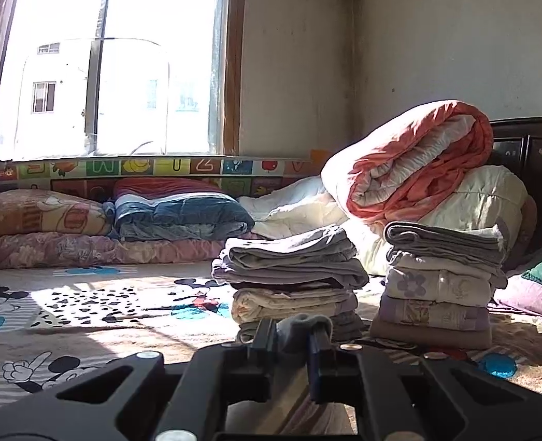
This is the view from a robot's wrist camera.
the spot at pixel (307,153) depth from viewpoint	2.2 m.
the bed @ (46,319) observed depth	0.8 m.
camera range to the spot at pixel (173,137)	2.0 m.
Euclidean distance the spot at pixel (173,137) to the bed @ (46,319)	1.4 m.
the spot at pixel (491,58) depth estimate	1.3 m.
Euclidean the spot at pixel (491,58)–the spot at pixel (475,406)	1.7 m.
